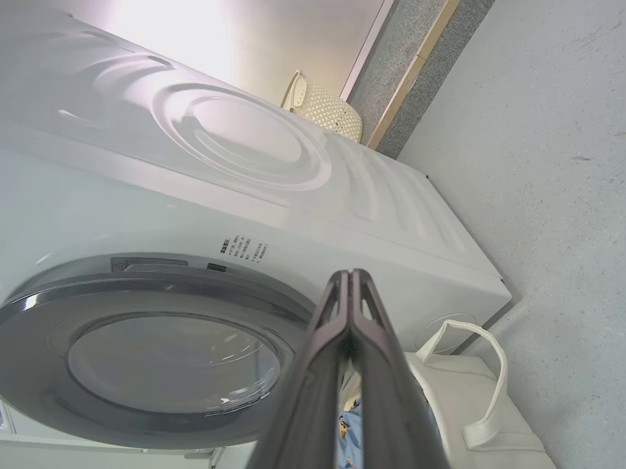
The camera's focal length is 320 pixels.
Query: Find the depth of pixel x=451, y=22. [inches] Tell me briefly.
Result: Around 32.5 inches.
Query: Please report how much more distance separates the camera from pixel x=428, y=56 than from pixel x=97, y=120. [inches] Answer in a sentence.
Result: The gap is 20.5 inches.
Query: distance between pixel x=152, y=118 and pixel x=451, y=22 (inches)? Answer in a sentence.
Result: They're about 32.9 inches apart.
